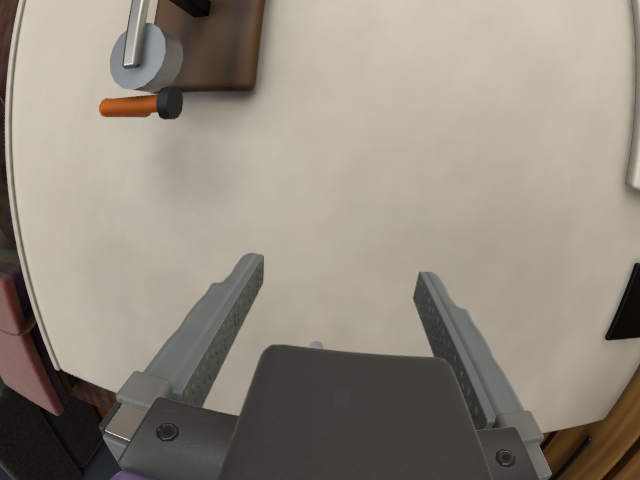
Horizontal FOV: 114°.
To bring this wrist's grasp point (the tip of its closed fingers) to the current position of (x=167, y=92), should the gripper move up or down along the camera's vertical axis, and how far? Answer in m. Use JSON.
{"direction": "up", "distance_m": 0.110}

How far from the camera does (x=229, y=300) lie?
0.391 feet

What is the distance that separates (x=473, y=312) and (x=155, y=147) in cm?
37.3

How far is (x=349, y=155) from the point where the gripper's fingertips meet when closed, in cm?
14.4

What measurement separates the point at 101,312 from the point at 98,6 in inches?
15.09

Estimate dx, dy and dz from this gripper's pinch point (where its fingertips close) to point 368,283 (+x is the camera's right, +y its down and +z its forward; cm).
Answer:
(3.7, 2.3, 14.5)

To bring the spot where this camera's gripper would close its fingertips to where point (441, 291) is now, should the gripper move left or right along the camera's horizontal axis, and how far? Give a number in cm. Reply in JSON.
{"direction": "right", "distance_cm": 4.6}

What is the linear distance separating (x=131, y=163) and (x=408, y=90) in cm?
28.1

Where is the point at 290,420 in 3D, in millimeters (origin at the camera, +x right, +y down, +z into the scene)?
(-4, 22, 34)

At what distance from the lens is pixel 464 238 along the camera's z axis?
0.291m

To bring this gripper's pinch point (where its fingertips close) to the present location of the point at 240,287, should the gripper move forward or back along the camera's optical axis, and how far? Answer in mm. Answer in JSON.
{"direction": "back", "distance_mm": 37}

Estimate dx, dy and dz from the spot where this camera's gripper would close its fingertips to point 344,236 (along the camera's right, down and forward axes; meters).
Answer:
(0.012, -0.023, 0.132)

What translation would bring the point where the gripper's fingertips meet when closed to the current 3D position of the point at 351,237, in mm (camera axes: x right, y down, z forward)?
(19, -22, 132)

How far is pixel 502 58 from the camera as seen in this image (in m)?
0.232

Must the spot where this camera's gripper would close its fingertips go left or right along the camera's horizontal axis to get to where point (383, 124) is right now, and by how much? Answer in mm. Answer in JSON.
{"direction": "right", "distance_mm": 45}

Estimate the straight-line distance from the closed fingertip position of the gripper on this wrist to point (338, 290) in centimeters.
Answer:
15.3

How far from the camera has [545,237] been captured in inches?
11.15

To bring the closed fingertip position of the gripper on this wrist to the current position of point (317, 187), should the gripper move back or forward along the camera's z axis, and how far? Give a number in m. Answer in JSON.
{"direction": "forward", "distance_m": 0.119}

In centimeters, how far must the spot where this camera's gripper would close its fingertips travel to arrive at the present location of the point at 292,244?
14.4

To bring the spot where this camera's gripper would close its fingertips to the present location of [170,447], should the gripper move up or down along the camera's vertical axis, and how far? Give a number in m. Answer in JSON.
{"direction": "down", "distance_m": 0.019}
